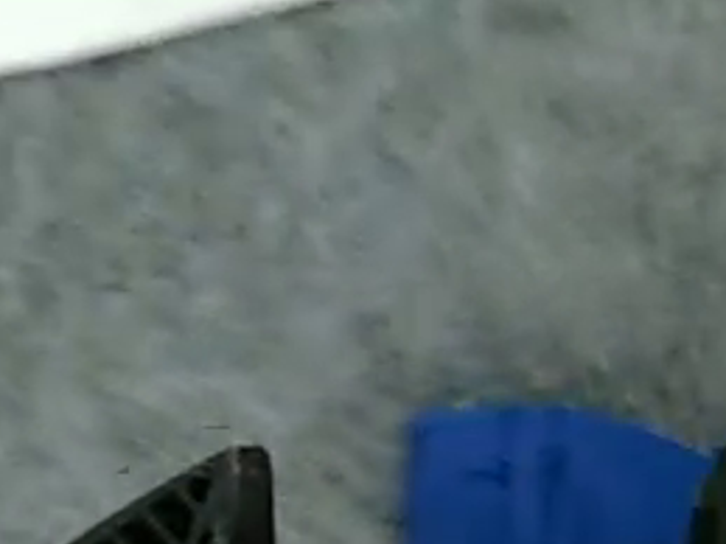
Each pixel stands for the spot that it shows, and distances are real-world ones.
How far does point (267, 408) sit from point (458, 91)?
0.156 ft

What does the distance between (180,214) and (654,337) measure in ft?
0.210

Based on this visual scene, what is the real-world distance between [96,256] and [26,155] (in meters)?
0.015

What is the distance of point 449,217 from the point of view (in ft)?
0.539

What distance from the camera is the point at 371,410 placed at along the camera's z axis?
0.542 ft

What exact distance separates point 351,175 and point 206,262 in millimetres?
22

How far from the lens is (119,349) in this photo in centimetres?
16.0

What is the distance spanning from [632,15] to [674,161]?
2.0cm

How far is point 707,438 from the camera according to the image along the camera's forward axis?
171 mm

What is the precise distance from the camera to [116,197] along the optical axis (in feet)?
0.520

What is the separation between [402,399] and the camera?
165 millimetres

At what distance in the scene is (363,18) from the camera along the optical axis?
16.1 centimetres

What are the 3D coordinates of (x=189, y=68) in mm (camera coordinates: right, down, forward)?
(-22, -25, 159)

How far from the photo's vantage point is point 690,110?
16.7 centimetres

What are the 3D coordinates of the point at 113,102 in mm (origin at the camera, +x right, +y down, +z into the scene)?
(-31, -21, 158)

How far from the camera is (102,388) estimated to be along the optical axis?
0.526 ft

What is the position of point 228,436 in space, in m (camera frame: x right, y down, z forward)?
(-0.017, 0.021, 0.163)
